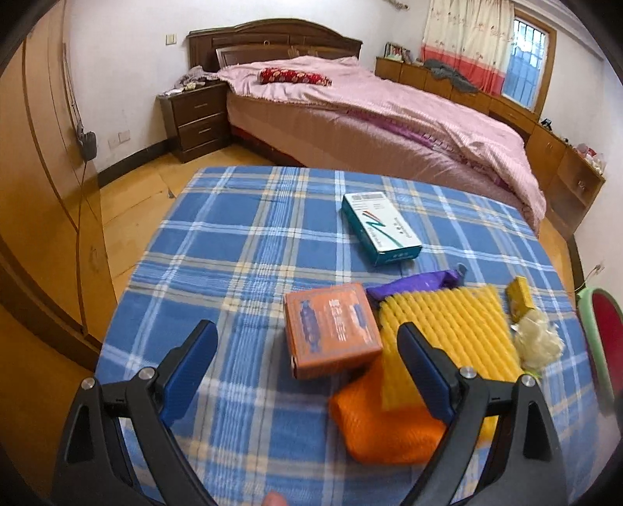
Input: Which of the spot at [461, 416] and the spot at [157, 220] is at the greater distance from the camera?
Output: The spot at [157, 220].
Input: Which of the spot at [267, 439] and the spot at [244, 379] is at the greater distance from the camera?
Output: The spot at [244, 379].
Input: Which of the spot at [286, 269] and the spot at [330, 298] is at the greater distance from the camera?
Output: The spot at [286, 269].
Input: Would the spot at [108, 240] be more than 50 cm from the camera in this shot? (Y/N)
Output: Y.
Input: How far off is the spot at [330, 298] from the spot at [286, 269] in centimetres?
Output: 7.6 cm.
